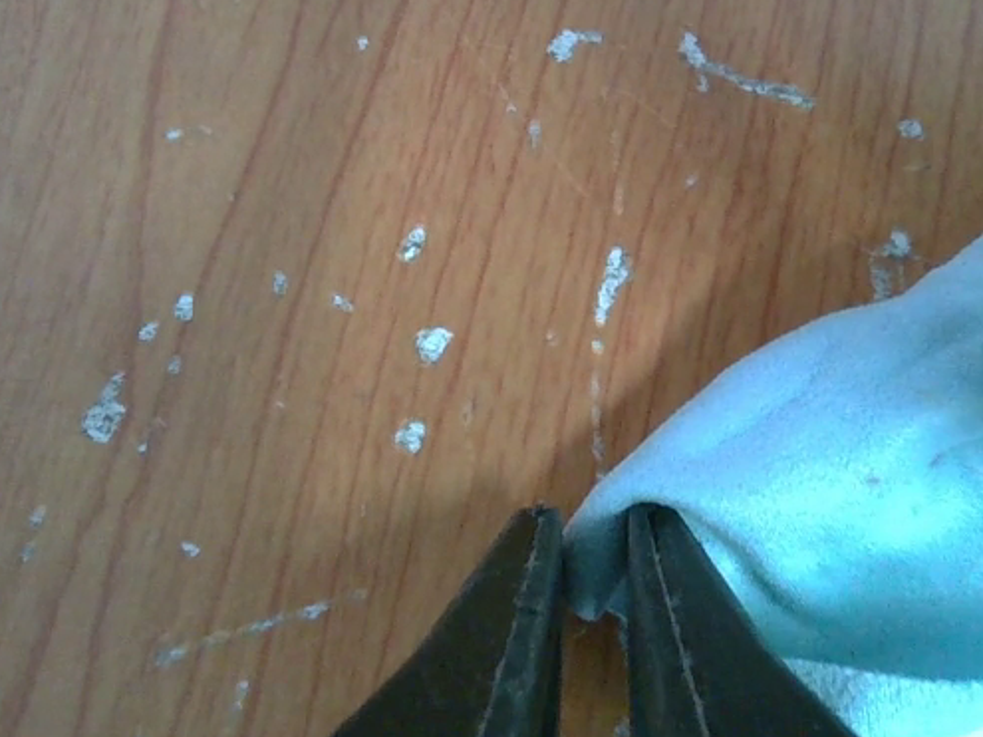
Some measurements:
**Say the depth of the blue cloth at column 908, row 467. Use centimeters. Return JSON.**
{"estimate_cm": 8.8}

**Horizontal alignment with the blue cloth at column 908, row 467 requires moving which way, left or right? Return JSON.**
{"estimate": "right"}

**in the cam frame, jaws up or down toward the blue cloth at column 908, row 467
Return JSON.**
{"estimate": "up"}

